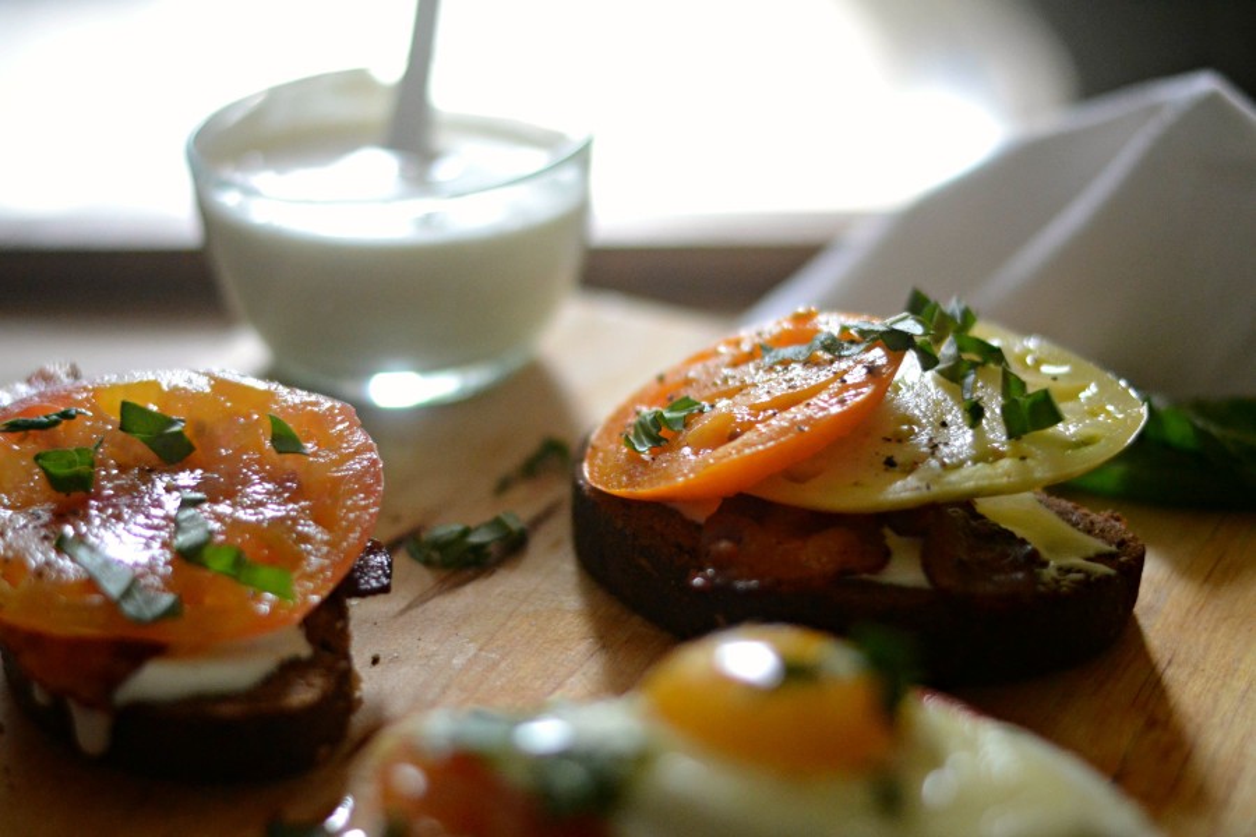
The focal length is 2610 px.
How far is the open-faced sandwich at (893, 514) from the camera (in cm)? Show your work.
Edges: (588, 440), (1147, 551)
True size ≈ 12.2 cm
Size in pixels = √((1147 − 588)² + (551 − 440)²) = 570 px
Distance from the camera = focal length × true size / size in pixels = 2610 × 12.2 / 570 = 55.9 cm
